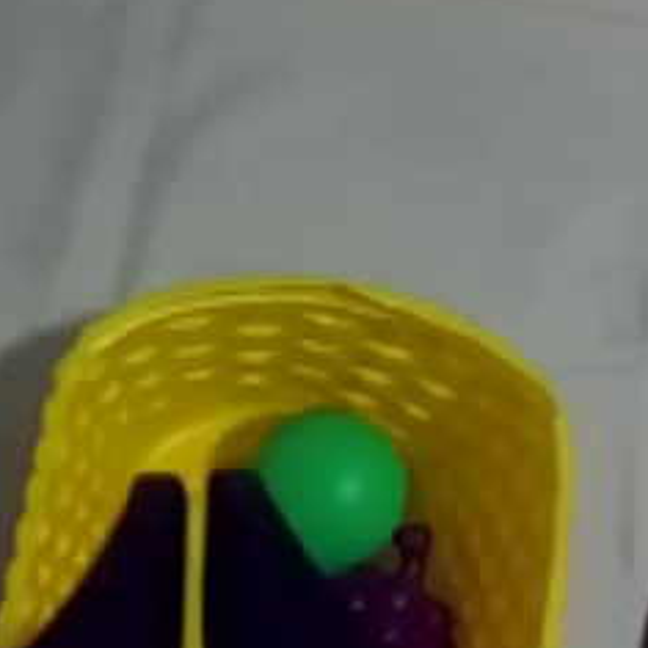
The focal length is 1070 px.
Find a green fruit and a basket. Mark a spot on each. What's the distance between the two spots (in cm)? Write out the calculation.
Green fruit: at (329, 464), depth ≈ 41.3 cm
Basket: at (224, 354), depth ≈ 43.3 cm
Difference across the image ≈ 5.9 cm
Depth difference = 43.3 - 41.3 = 2.0 cm
Straight-line distance = √(difference across the image² + depth difference²) = √(5.9² + 2.0²) = 6.2 cm
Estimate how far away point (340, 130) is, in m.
0.56
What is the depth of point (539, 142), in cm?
55.1
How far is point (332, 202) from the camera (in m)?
0.54
